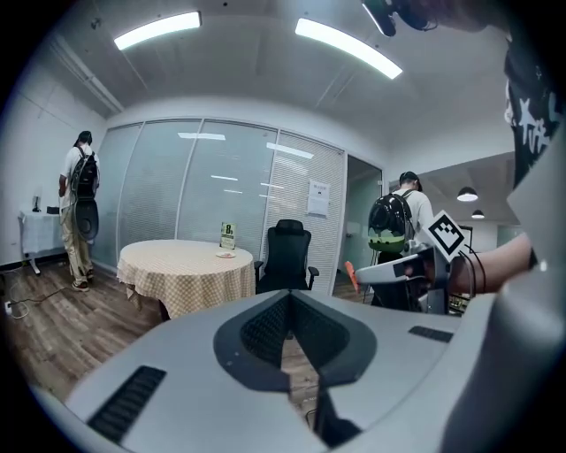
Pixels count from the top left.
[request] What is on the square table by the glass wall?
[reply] The table is round, not square; a small sign stands on it.
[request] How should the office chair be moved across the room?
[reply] Roll it gently by its backrest.
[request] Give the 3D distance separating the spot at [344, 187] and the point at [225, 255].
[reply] ~1.85 m
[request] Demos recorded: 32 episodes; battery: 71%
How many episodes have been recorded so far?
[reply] So far, 32 episodes have been recorded.
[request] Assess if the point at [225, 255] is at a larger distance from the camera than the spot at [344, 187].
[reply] no
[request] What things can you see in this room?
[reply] There are people, backpacks, tables with cloths, an office chair, a small sign, glass partitions and ceiling lights.
